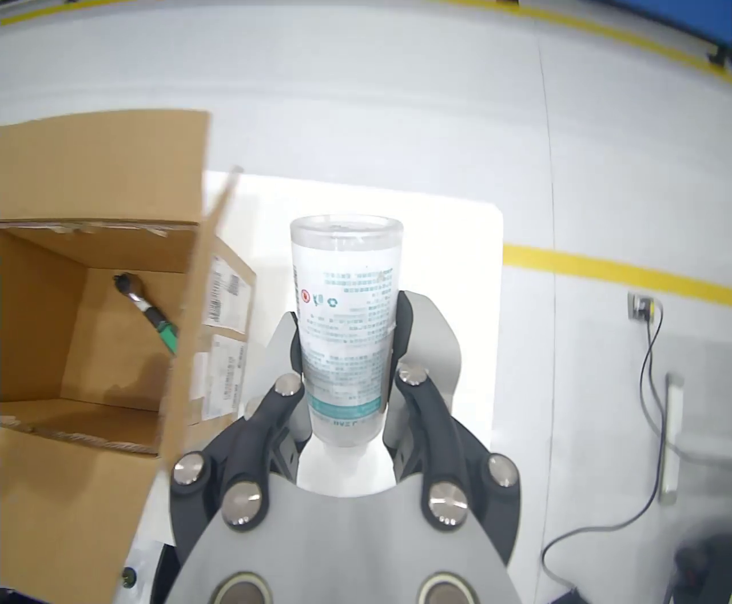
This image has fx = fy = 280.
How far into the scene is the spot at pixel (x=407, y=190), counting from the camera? 118.6 centimeters
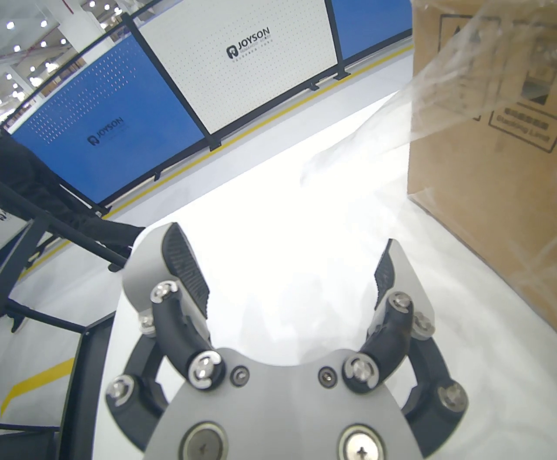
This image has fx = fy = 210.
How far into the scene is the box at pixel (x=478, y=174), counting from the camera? 11.8 centimeters
